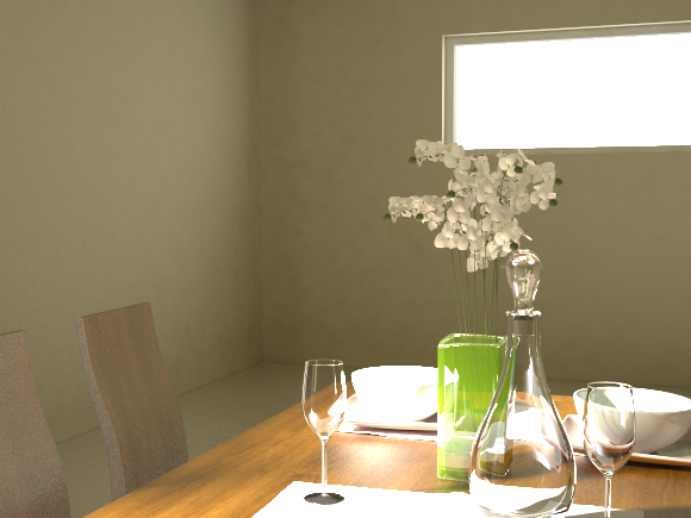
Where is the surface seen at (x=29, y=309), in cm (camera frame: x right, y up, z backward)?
(-156, -25, -513)

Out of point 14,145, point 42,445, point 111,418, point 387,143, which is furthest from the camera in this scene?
point 387,143

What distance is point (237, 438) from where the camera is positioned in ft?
7.23

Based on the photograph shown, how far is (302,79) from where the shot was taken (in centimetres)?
776

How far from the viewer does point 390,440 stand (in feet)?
7.23

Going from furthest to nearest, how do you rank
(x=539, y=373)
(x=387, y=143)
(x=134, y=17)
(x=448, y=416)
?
1. (x=387, y=143)
2. (x=134, y=17)
3. (x=448, y=416)
4. (x=539, y=373)

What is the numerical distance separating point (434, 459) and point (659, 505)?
45 centimetres

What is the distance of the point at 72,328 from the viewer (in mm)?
5498

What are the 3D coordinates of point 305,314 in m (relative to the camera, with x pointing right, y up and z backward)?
(-0.30, -0.42, -7.87)

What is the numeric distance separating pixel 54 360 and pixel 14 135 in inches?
46.1

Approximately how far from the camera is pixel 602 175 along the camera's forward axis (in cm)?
714

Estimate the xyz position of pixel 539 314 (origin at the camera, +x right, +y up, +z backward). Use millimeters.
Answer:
(279, -81, -1545)

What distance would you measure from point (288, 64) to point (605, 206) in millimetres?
2489

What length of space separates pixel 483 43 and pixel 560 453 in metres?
6.20

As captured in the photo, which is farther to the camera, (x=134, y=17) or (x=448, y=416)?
(x=134, y=17)

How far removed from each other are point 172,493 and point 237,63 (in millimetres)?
5932

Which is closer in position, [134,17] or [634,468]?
[634,468]

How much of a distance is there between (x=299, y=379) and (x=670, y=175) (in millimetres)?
2804

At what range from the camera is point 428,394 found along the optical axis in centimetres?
224

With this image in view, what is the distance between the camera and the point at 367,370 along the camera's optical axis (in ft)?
7.92

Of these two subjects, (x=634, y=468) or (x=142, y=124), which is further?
(x=142, y=124)

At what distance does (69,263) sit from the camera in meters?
5.46

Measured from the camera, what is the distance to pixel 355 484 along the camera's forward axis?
6.14ft
